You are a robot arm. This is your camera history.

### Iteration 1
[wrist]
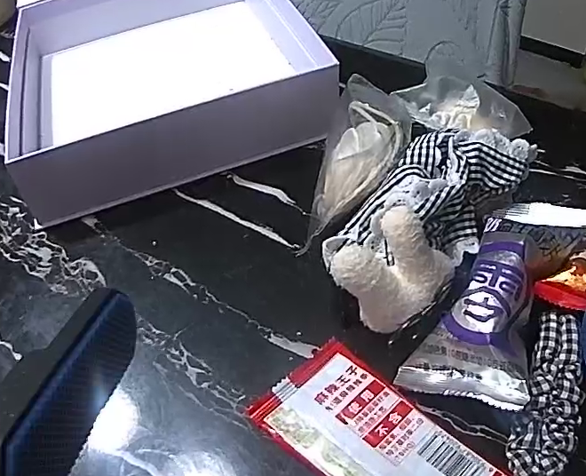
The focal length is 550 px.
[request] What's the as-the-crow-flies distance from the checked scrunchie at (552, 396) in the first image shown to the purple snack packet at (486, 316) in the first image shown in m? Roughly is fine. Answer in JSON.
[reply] {"answer_m": 0.05}
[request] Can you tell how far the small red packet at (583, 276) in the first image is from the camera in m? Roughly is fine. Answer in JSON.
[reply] {"answer_m": 0.24}

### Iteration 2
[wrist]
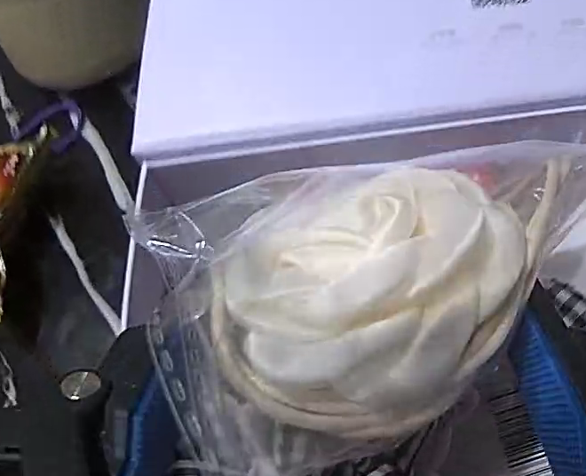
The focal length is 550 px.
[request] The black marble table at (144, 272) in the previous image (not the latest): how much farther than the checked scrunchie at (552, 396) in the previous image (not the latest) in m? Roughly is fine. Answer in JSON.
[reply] {"answer_m": 0.09}
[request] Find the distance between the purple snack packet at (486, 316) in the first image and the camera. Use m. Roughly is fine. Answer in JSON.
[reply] {"answer_m": 0.23}
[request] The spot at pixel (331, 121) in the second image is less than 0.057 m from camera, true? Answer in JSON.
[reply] {"answer": false}
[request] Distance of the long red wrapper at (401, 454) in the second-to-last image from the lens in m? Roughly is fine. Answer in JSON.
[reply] {"answer_m": 0.23}
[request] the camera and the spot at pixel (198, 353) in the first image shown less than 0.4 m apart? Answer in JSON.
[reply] {"answer": true}
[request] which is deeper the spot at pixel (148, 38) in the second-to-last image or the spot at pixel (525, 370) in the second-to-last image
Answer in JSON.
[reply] {"answer": "spot at pixel (148, 38) in the second-to-last image"}
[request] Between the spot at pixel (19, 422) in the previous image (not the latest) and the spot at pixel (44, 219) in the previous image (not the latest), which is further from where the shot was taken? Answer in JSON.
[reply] {"answer": "spot at pixel (44, 219) in the previous image (not the latest)"}
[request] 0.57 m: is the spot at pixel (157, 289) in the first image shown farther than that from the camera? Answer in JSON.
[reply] {"answer": false}
